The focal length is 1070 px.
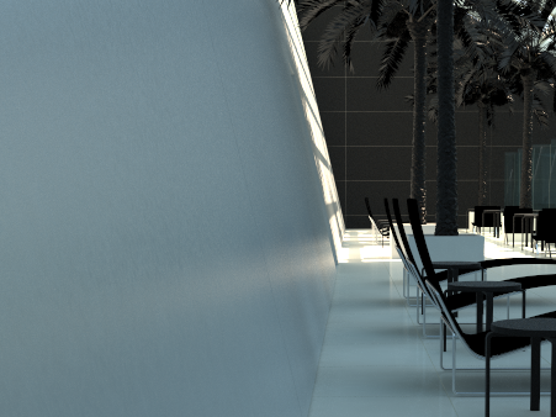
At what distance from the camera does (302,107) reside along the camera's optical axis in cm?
1876

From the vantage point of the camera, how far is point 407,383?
6647mm

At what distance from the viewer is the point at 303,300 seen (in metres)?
7.51

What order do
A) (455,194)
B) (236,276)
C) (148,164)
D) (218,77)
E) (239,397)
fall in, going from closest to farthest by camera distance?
(148,164) < (239,397) < (236,276) < (218,77) < (455,194)

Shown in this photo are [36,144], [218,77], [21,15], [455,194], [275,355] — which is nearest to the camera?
[36,144]

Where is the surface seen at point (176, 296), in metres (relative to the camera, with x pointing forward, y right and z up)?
(2.76, -0.26, -0.23)

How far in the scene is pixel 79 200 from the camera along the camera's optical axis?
2036 millimetres

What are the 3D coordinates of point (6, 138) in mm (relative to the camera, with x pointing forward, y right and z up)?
(1697, -408, 101)

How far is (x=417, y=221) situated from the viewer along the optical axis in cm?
627

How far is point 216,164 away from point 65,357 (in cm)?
263

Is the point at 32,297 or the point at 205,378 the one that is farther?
the point at 205,378

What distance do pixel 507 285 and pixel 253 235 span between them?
328 centimetres

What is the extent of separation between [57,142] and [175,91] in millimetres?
1694

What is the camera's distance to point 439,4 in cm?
1459

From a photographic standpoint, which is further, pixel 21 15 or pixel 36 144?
pixel 21 15

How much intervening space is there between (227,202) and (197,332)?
1.47 meters

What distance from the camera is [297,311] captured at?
6702mm

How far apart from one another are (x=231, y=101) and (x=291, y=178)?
13.6 feet

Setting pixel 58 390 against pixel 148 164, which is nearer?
pixel 58 390

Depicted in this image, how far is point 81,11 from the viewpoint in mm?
2489

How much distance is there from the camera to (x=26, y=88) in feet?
6.17

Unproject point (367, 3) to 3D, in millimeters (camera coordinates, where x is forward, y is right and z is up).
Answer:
(18562, 1540, 3423)

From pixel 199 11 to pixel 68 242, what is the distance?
331cm
